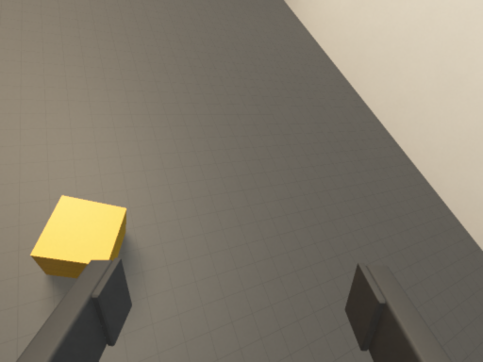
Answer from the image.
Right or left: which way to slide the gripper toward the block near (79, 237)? left
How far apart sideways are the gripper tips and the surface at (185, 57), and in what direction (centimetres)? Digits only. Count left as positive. +8.3
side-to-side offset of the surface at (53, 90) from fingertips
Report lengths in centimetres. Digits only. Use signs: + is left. +19.2
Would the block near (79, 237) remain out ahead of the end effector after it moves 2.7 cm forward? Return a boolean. true
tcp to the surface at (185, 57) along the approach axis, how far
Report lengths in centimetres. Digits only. 34.7
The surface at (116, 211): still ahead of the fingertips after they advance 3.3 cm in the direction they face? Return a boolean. true
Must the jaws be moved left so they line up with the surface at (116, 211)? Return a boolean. true
